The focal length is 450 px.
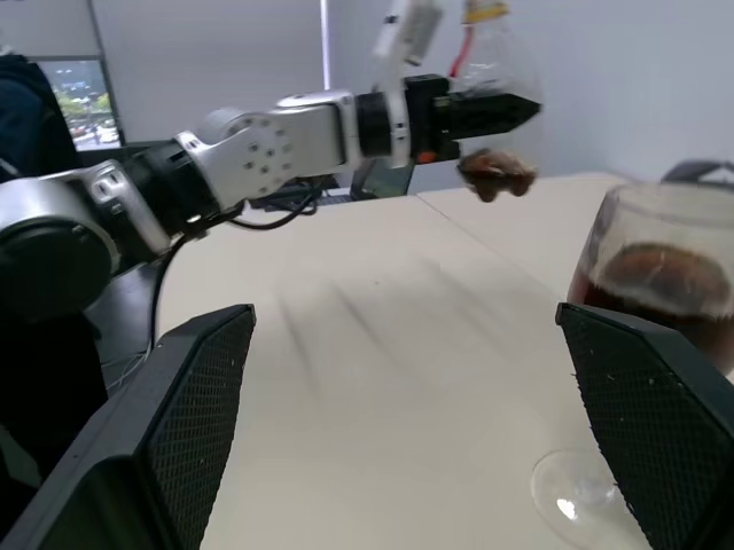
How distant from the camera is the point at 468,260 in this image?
1.737ft

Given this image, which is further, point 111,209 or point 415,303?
point 415,303

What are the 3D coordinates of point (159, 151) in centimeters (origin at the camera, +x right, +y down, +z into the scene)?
(-12.8, -7.8, 28.5)

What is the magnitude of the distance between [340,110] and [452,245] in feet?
0.964

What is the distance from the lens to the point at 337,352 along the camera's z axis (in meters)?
0.380

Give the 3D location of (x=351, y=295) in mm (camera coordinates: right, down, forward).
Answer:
(-10, 20, 464)

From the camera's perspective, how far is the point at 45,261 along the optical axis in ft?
0.764

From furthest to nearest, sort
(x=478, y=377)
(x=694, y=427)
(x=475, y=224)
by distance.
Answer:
1. (x=475, y=224)
2. (x=478, y=377)
3. (x=694, y=427)

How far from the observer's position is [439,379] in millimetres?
348

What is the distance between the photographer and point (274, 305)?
1.462ft

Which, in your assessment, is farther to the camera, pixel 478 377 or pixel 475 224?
pixel 475 224

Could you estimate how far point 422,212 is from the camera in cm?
67.5

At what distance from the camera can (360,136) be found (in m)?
0.325

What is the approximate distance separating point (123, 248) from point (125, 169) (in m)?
0.049

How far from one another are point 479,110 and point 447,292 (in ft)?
0.643

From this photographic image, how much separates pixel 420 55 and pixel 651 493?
289 mm

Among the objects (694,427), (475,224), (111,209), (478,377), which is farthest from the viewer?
(475,224)

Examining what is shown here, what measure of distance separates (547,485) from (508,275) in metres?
0.268

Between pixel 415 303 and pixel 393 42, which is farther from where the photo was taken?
pixel 415 303

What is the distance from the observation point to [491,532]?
23.8 centimetres

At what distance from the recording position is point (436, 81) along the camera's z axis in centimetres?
32.4

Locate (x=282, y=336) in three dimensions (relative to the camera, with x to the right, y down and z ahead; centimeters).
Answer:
(-7.0, 5.4, 40.1)

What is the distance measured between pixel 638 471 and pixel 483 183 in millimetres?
313
